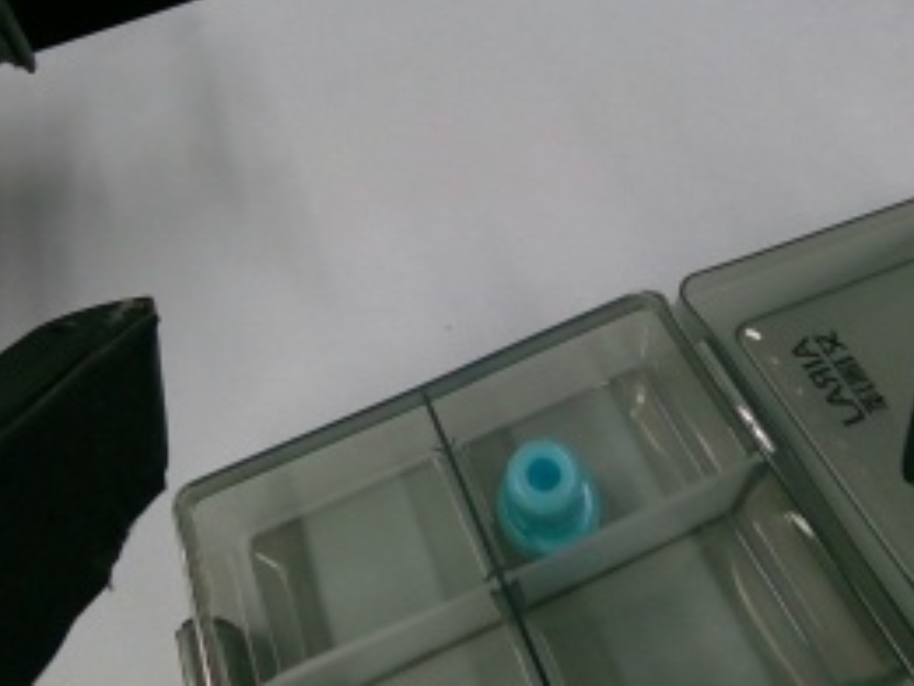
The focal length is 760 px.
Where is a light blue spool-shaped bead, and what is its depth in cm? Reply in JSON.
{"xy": [548, 516], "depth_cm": 17.1}
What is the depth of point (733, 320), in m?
0.206
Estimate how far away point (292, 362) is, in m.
0.242
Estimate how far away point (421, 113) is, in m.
0.294
